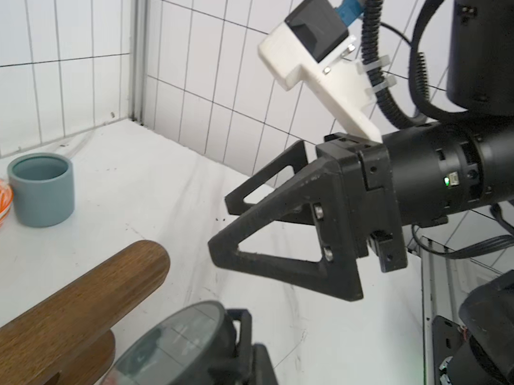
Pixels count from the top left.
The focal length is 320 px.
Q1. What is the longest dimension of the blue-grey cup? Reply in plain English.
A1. It measures roughly 9.9cm.

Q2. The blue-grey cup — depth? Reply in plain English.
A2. I'd say 40.9cm.

